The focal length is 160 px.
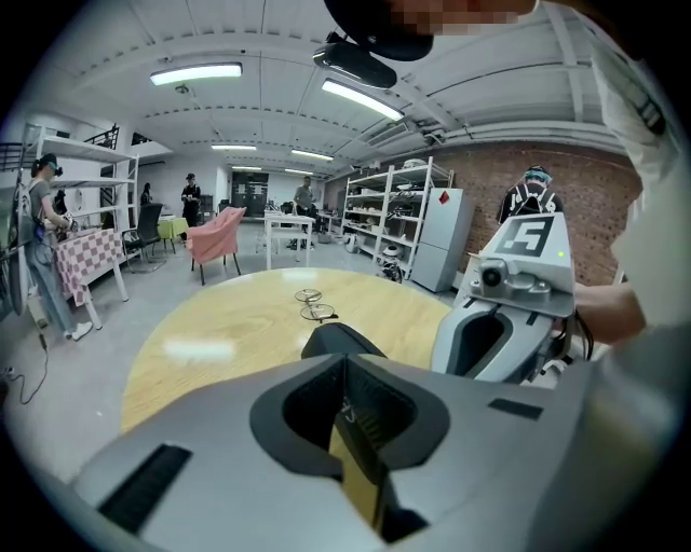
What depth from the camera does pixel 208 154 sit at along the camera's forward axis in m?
3.74

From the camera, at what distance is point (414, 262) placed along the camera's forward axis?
8.654ft

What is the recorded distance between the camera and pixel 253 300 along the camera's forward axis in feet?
0.98

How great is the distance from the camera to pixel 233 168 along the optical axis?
14.678 ft

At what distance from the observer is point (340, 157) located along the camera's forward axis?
4.81 meters

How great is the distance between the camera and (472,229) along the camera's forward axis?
2.12m

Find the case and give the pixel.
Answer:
(341,339)

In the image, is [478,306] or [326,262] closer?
[478,306]

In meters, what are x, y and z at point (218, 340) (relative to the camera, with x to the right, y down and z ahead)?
(-0.178, 0.093, 0.191)

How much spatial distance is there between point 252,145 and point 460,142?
5.32m

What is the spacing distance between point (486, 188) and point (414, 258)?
1.62 m

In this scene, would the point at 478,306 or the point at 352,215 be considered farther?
the point at 352,215

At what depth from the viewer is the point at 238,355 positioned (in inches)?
7.05

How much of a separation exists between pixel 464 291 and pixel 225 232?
3052 mm

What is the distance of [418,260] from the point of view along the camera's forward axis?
2.48 meters

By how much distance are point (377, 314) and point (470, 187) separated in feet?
9.81

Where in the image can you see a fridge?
[438, 237]

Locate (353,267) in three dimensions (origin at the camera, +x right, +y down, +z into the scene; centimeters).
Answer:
(19.1, -13.4, 294.3)

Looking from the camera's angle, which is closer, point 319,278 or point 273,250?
point 319,278
